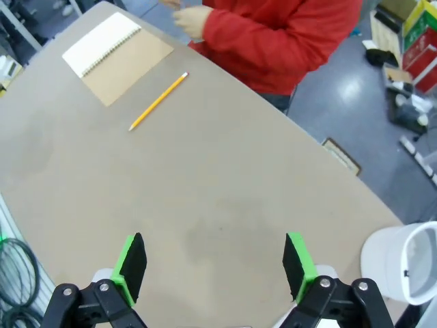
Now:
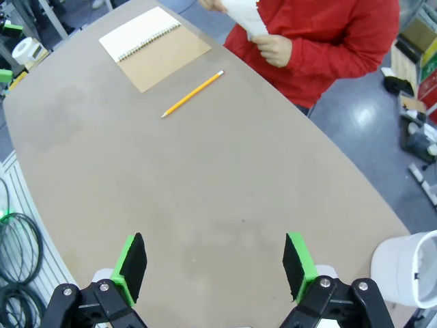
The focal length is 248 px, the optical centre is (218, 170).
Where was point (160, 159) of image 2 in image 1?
[133, 174]
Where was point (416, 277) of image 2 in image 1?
[406, 275]
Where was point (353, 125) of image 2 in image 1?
[338, 103]
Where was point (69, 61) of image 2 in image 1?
[37, 82]
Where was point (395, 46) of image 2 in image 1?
[374, 17]
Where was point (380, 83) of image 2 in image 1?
[363, 57]
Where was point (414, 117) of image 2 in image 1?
[401, 89]
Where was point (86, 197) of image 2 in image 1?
[67, 220]
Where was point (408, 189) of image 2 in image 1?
[401, 162]
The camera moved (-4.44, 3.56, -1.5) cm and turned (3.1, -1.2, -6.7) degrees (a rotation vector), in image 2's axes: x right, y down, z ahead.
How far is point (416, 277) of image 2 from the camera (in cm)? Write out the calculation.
Match in image 1: (406, 275)
Lens distortion: too large to triangulate
Depth by eye ≈ 27.8 cm
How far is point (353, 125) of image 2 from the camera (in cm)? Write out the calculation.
Match in image 1: (338, 103)
Lens distortion: too large to triangulate
Depth by eye ≈ 147.8 cm
